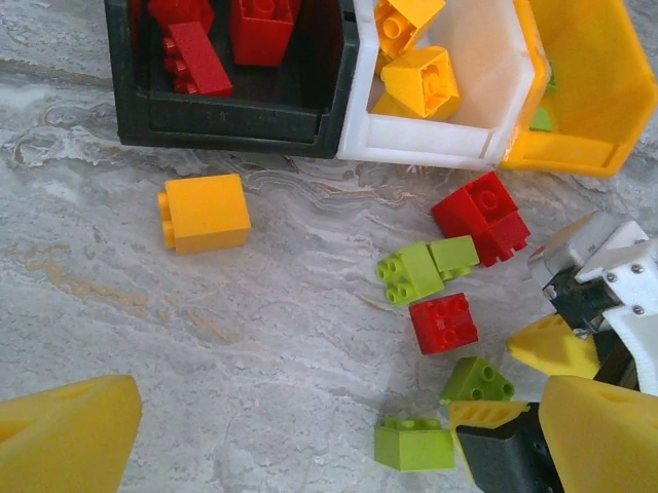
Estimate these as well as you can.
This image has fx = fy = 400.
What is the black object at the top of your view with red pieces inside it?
It is a black plastic storage bin holding red toy bricks.
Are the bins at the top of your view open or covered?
Open
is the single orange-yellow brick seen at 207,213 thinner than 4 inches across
yes
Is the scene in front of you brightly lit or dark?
Brightly lit
